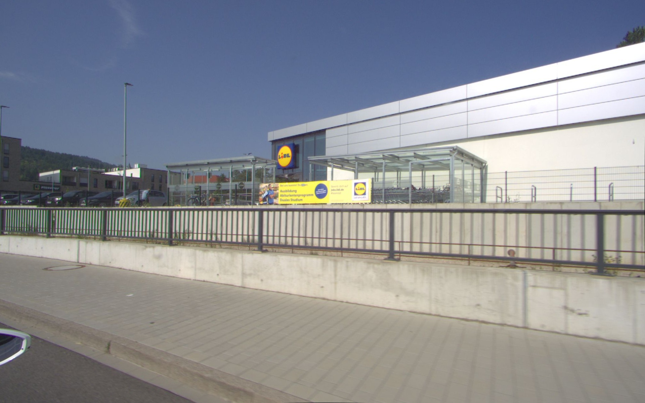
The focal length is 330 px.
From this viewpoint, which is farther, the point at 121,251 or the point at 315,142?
the point at 315,142

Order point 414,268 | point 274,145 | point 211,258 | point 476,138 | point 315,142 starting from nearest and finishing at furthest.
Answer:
point 211,258 < point 414,268 < point 476,138 < point 315,142 < point 274,145

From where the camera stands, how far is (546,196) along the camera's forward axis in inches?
646

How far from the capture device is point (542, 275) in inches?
337

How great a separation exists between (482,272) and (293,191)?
943 centimetres

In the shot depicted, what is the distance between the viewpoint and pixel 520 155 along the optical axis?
17192 mm

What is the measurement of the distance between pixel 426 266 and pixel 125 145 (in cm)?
2113

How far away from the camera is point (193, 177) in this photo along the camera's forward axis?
72.9 feet

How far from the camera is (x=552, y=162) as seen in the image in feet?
53.4

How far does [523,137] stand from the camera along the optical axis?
17139 millimetres

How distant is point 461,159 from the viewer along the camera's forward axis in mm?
15415

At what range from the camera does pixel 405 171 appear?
21413mm

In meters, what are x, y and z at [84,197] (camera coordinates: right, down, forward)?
(-16.52, -0.69, 22.88)

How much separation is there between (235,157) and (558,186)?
1644 cm

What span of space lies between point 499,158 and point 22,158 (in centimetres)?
10322

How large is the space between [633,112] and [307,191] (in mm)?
14607

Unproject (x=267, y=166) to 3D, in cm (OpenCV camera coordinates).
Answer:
(-330, -240, 1972)

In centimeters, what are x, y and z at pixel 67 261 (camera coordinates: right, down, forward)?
(-645, 131, 834)

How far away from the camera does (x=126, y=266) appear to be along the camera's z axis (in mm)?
7536

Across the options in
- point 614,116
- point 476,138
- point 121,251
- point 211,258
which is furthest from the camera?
point 476,138

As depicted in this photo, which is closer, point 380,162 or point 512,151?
point 512,151

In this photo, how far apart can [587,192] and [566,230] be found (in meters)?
6.34

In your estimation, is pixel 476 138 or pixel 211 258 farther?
pixel 476 138
